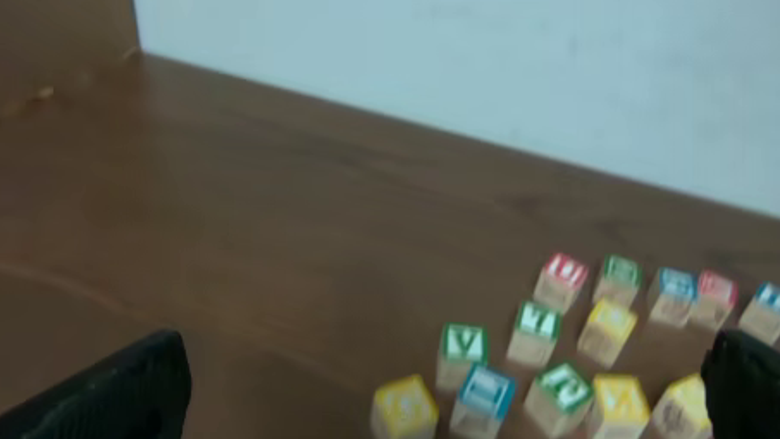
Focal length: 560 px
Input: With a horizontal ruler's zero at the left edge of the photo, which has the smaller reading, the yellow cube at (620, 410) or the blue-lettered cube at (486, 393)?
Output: The blue-lettered cube
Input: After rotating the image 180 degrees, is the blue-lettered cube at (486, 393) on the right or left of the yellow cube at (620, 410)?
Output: Right
